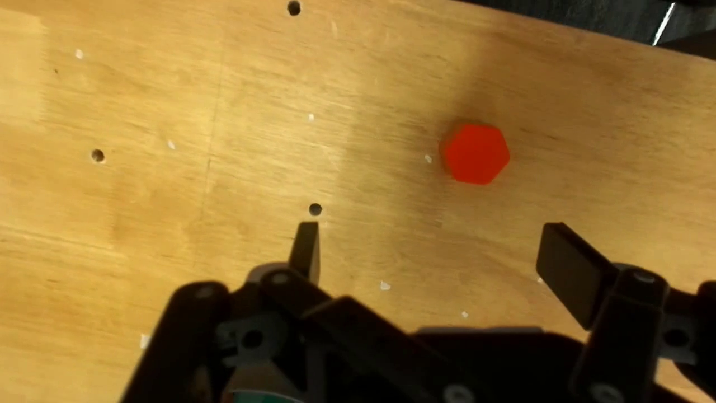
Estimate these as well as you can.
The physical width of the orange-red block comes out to 4 cm.
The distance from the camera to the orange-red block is 25 cm.
